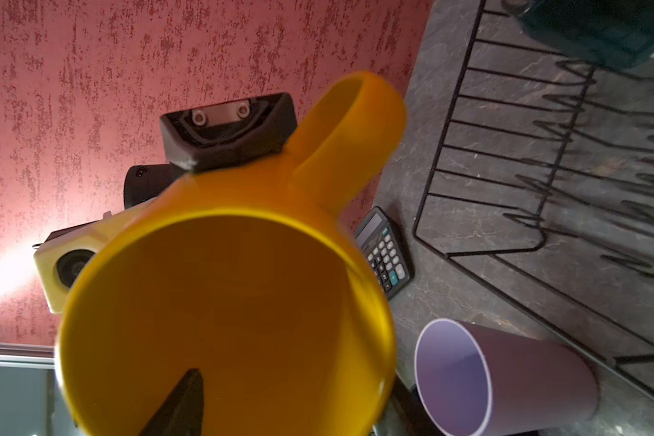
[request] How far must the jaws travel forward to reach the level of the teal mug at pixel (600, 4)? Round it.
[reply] 20 centimetres
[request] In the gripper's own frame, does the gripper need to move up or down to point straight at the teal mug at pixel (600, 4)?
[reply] Up
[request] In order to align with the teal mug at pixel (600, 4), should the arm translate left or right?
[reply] Right
